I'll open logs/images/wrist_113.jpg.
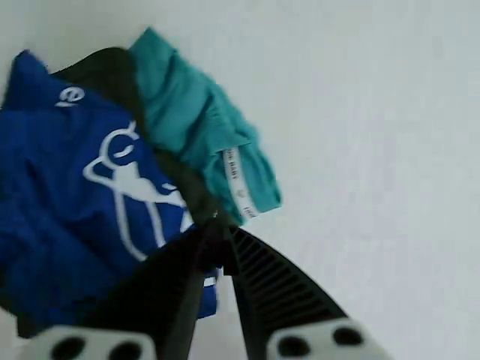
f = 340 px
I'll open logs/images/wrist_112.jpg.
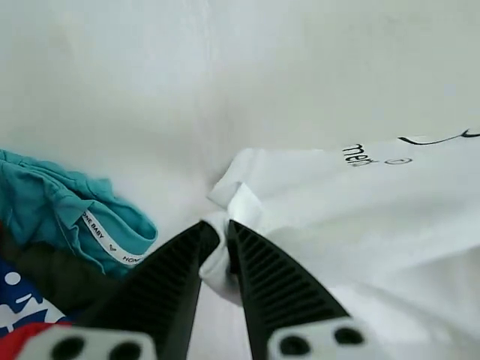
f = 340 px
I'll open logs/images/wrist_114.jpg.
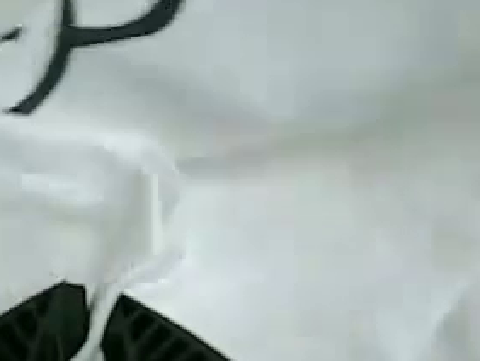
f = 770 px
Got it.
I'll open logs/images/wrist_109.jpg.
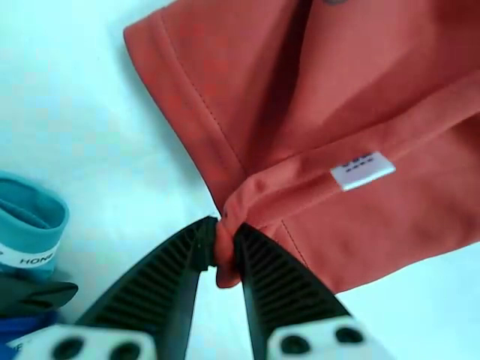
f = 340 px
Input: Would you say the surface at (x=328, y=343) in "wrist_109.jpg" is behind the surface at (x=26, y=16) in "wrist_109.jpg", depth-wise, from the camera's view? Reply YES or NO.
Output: NO
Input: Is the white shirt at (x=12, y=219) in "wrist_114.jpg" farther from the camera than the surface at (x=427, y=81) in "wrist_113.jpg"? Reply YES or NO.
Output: NO
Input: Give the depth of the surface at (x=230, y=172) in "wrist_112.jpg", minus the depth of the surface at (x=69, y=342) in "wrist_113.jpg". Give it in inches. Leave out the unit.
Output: 6.7
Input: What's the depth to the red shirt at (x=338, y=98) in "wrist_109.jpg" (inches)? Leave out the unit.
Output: 5.7
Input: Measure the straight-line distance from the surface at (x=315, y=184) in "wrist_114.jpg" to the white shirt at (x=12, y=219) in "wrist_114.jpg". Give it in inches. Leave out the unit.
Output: 2.4
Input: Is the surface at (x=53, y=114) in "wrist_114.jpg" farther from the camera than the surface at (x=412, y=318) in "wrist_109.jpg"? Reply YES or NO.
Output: NO
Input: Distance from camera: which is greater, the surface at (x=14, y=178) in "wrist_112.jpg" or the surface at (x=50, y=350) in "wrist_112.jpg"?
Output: surface at (x=14, y=178) in "wrist_112.jpg"
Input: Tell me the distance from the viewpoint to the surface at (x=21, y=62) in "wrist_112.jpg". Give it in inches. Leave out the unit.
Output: 9.8
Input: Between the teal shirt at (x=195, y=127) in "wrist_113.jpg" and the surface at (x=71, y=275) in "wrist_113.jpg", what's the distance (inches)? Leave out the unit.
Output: 4.8
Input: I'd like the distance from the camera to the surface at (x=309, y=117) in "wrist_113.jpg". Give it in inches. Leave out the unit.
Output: 9.7
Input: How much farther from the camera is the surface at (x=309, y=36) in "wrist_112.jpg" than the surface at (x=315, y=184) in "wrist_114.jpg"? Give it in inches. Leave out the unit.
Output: 2.6
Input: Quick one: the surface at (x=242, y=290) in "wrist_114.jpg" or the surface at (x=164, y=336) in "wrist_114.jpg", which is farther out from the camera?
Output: surface at (x=242, y=290) in "wrist_114.jpg"
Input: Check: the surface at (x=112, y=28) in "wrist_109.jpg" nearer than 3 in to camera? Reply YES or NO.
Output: NO
